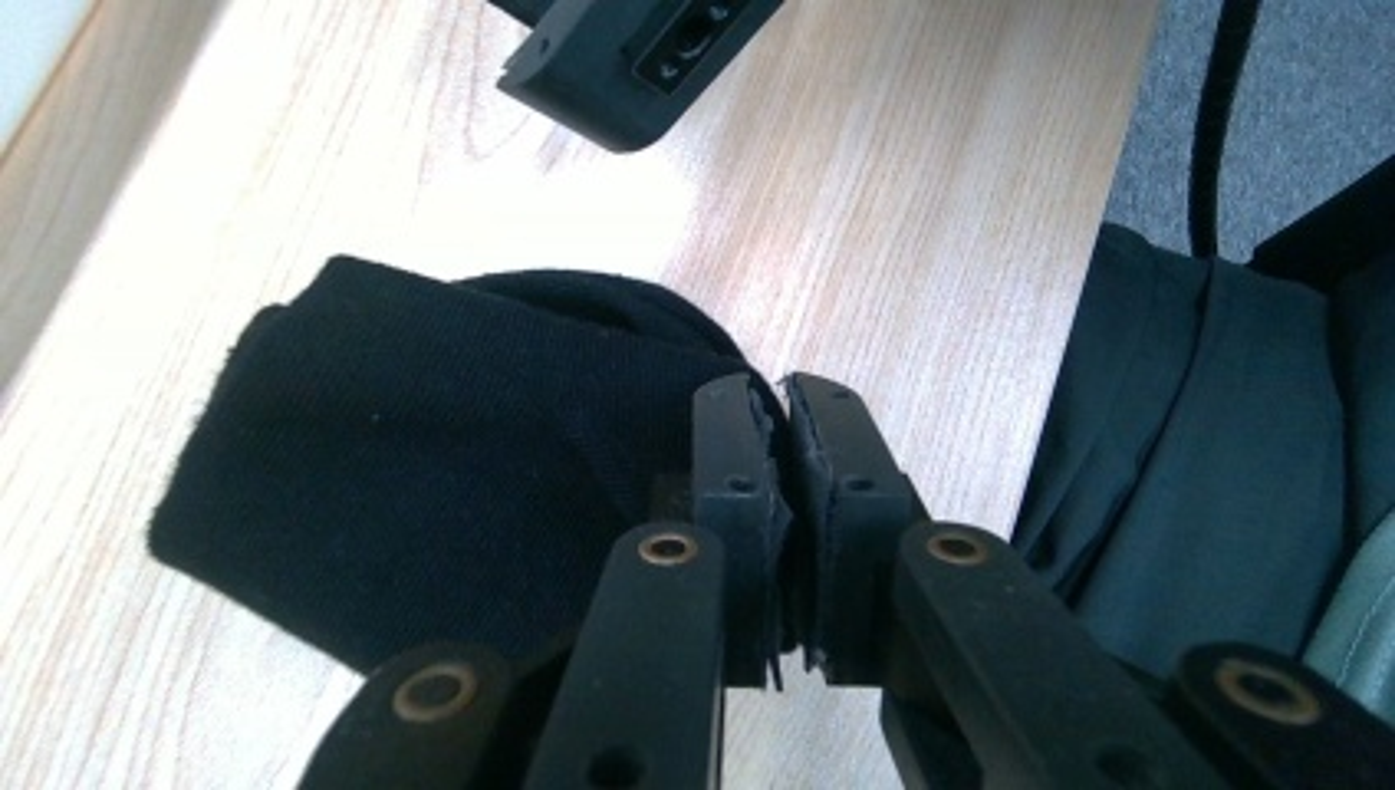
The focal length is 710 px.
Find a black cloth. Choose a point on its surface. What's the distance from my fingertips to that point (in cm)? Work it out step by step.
Where the fingertips would meet: pixel (762, 436), depth ≈ 11.2 cm
Black cloth: pixel (449, 422), depth ≈ 10.0 cm
Forward = object depth − fingertip depth = 10.0 − 11.2 = -1.2 cm
Right of the fingertips ≈ -4.5 cm
Down from the fingertips ≈ -0.3 cm
Total distance = √(forward² + right² + down²) = √((-1.2)² + (-4.5)² + (-0.3)²) = 4.7 cm
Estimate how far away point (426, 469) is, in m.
0.10
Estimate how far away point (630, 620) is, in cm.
6.0
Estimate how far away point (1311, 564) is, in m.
0.20
